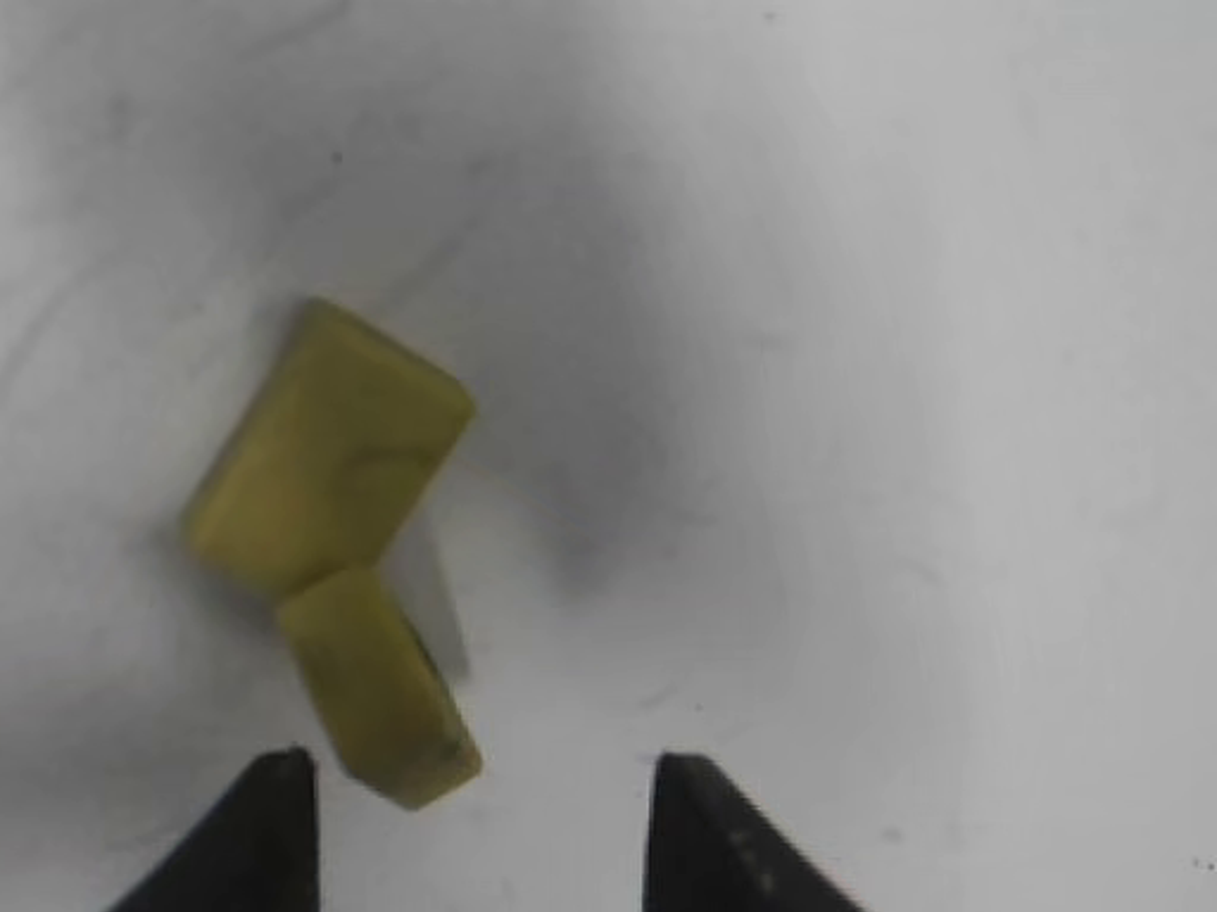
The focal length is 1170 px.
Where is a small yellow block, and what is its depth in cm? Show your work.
Pixel: (379, 694)
Edge pixels: (321, 719), (431, 664)
Span in the image = √((431 − 321)² + (719 − 664)²) = 123 px
Actual span ≈ 1.4 cm
Depth = focal length × actual span ÷ span in the image = 1170 × 1.4 ÷ 123 = 13.3 cm
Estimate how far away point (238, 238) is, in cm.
12.9
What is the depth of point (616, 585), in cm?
15.9
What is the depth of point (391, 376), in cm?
12.8
